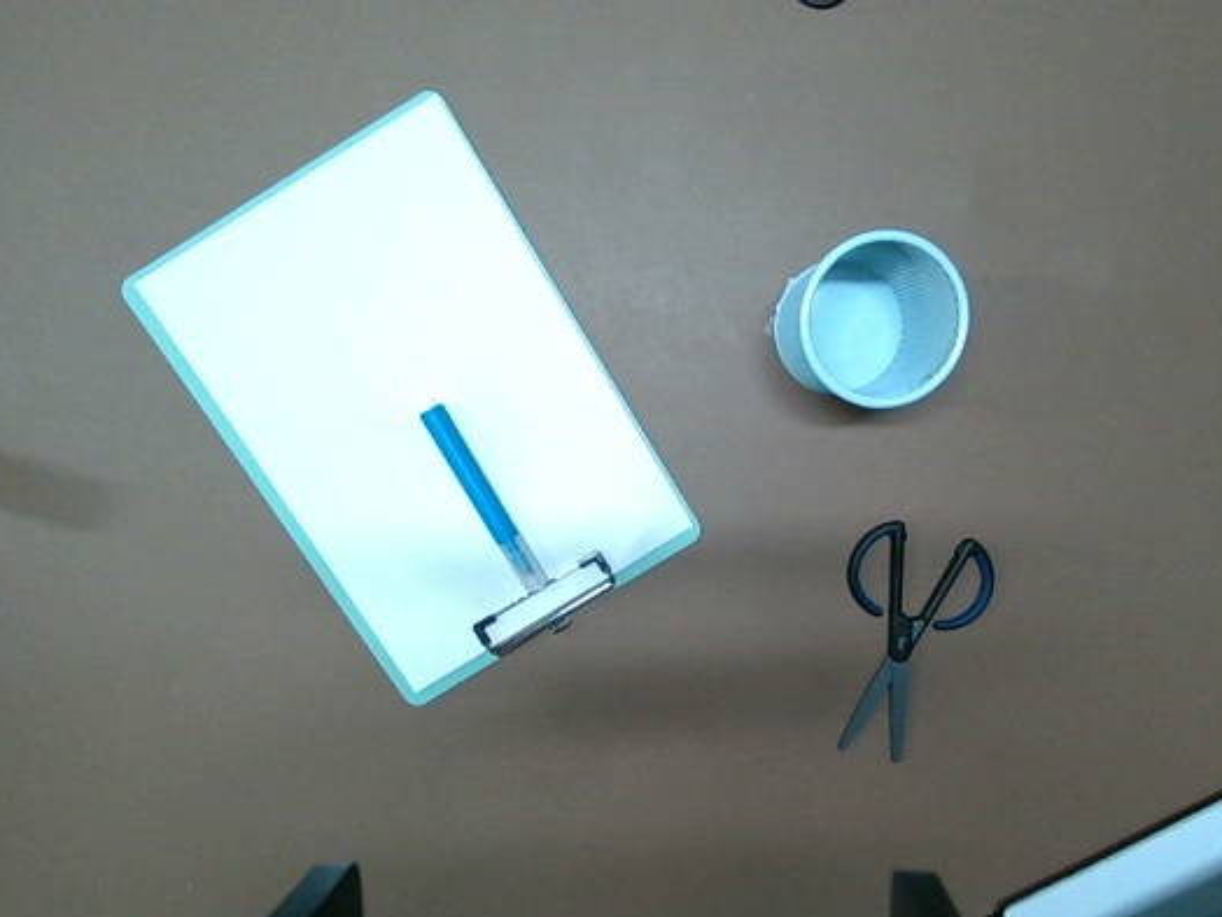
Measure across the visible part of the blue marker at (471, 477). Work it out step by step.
True size ~ 13.0 cm
Edges: (429, 408), (540, 589)
Apparent size = sqrt((540 - 429)**2 + (589 - 408)**2) = 212 px
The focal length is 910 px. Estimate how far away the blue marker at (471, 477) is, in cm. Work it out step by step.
Depth = focal length * true size / apparent size = 910 * 13.0 / 212 = 55.8 cm
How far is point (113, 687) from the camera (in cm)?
57.5
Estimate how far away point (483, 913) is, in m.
0.619
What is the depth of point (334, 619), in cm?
57.7
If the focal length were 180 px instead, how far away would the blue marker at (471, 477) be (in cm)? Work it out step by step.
Depth = focal length * true size / apparent size = 180 * 13.0 / 212 = 11.0 cm
